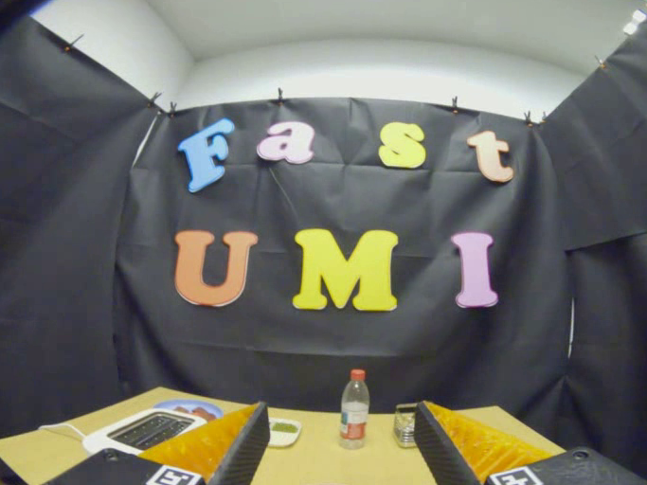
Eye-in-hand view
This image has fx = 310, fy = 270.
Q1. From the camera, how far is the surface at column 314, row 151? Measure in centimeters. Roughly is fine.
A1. 119 cm

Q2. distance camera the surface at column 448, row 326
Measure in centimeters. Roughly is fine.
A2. 95 cm

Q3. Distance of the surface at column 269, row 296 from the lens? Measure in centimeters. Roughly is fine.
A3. 103 cm

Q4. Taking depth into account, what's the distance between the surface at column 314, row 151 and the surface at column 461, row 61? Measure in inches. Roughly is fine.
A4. 47 in

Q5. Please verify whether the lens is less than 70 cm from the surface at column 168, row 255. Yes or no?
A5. no

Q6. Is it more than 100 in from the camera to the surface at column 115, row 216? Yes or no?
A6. no

